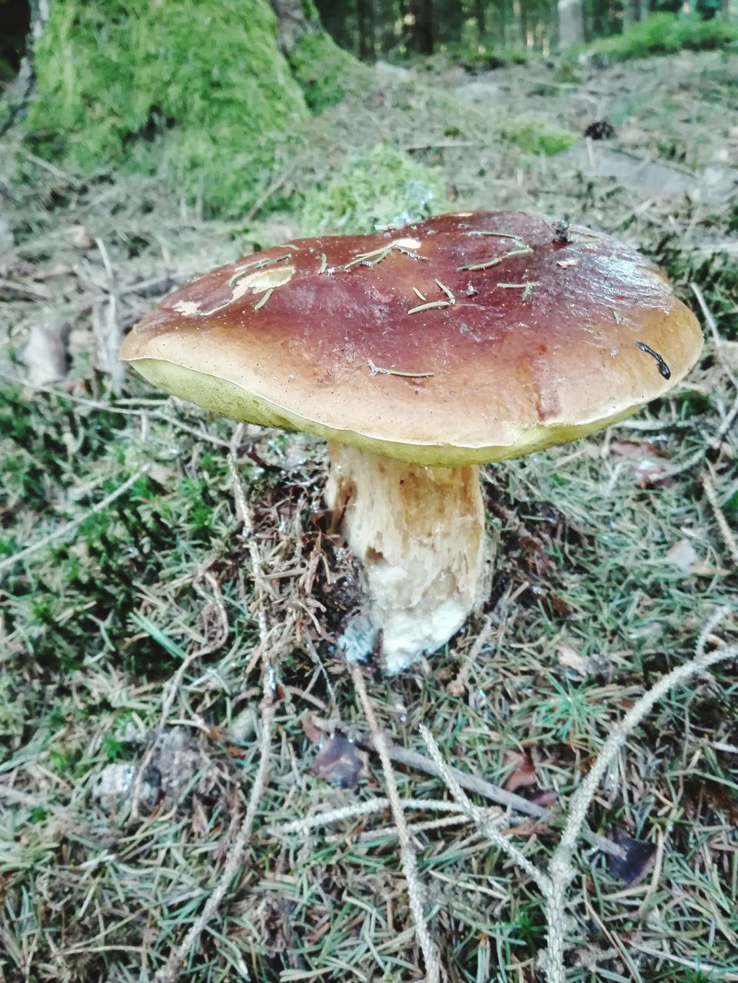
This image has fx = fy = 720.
Measure the straight-line distance from the mossy rock near [375, 195] to the mushroom stem near [408, 550].

28.0 cm

Measure the straight-line distance from the twig near [470, 785] to the mushroom cap near [427, 337].

14.7 cm

Measure the straight-line distance from the spot at pixel [537, 355] to the spot at pixel [188, 832].

18.6 cm

